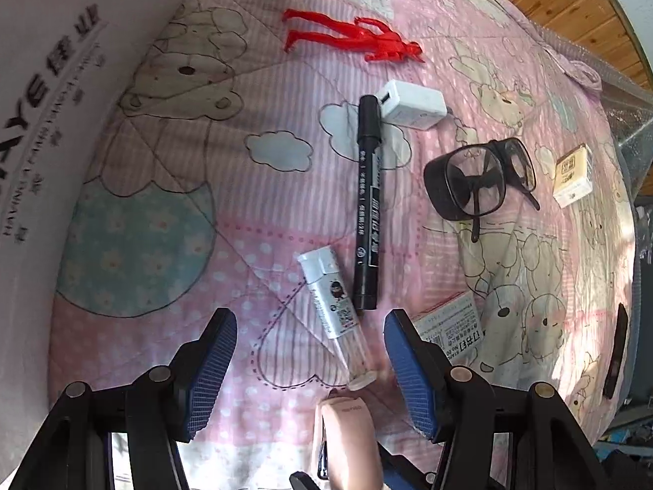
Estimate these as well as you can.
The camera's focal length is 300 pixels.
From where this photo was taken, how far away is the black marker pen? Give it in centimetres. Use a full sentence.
The black marker pen sits 18.1 centimetres from the camera.
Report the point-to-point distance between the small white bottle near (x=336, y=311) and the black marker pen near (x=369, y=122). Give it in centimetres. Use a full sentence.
The small white bottle near (x=336, y=311) and the black marker pen near (x=369, y=122) are 11.7 centimetres apart.
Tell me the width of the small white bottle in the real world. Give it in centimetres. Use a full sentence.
A gripper closing on the small white bottle needs an opening of about 1.9 centimetres.
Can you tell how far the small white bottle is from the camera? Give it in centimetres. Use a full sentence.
The distance between the lens and the small white bottle is 15.6 centimetres.
